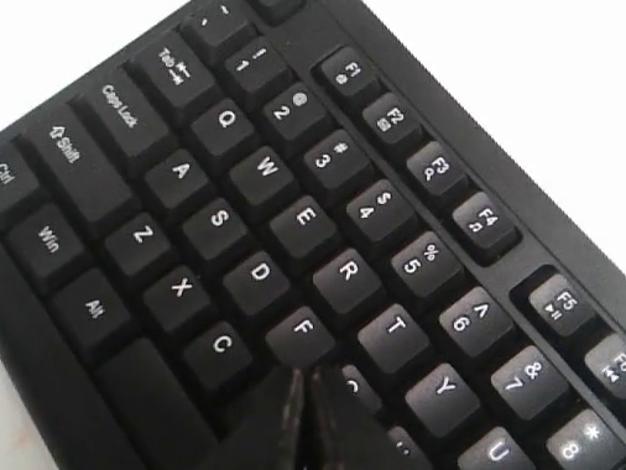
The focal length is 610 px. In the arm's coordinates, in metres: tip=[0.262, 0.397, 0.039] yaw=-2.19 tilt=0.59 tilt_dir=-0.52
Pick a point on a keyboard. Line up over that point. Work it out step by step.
Keyboard: at (260, 192)
Spot straight below the gripper: (307, 437)
Offset right in the image ~ -0.014 m
Offset up in the image ~ 0.064 m
Image right, in the arm's axes = (cos(yaw), sin(yaw)) = (cos(-2.19), sin(-2.19)) = (-0.580, -0.814)
Image up, in the arm's axes = (-sin(yaw), cos(yaw)) = (0.814, -0.580)
Move = offset right * image right + offset up * image up = -0.014 * (-0.580, -0.814) + 0.064 * (0.814, -0.580) = (0.060, -0.026) m
Goal = tip + move = (0.262, 0.397) + (0.060, -0.026) = (0.322, 0.371) m
Length of the move = sqrt(0.060**2 + (-0.026)**2) = 0.065 m
Lined up already (within 0.02 m)? 0.065 >= 0.02, so no
